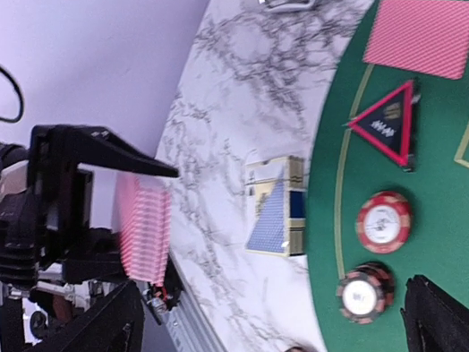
Input: Suppose the planner flips the frame vertically. Which side, left or right, holds the red-backed card at [421, 35]?
Output: Right
Input: For someone behind the camera facing the same way, is the red-backed card at [421, 35] on their left-hand side?
Output: No
